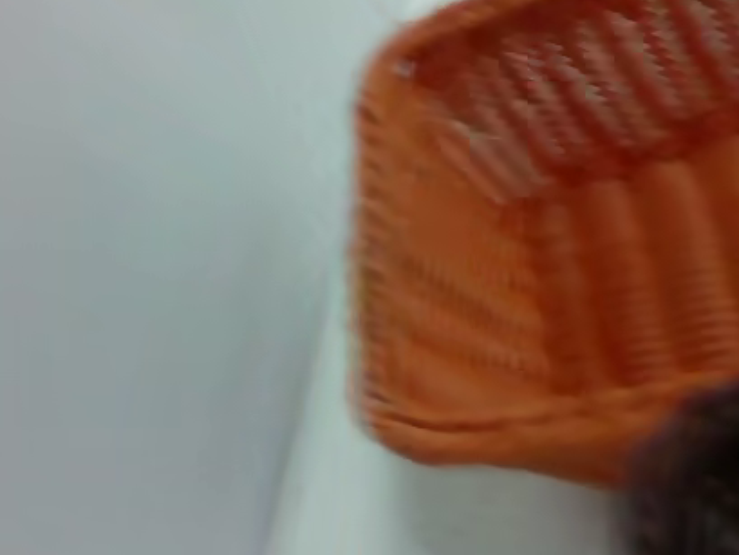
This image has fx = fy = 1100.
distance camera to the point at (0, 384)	35cm
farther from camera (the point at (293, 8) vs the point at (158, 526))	The point at (293, 8)
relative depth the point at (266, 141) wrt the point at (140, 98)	6cm
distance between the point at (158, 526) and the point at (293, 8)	24cm
